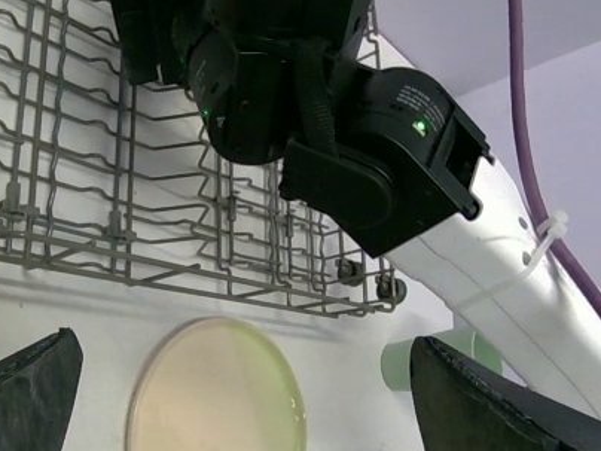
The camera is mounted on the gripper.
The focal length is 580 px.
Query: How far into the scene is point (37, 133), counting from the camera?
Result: around 17.0 in
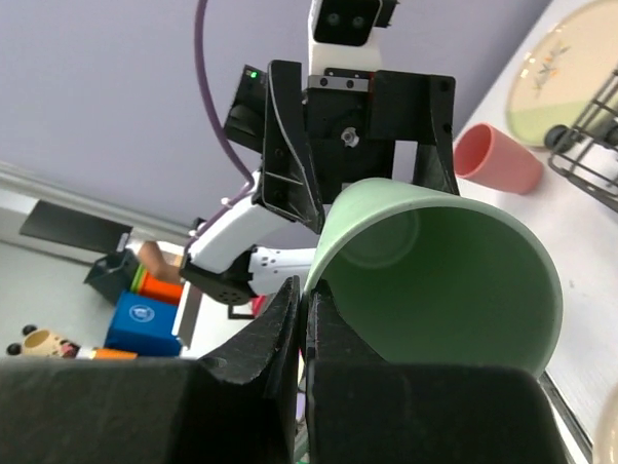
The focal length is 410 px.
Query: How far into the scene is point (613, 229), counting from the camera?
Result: around 16.9 in
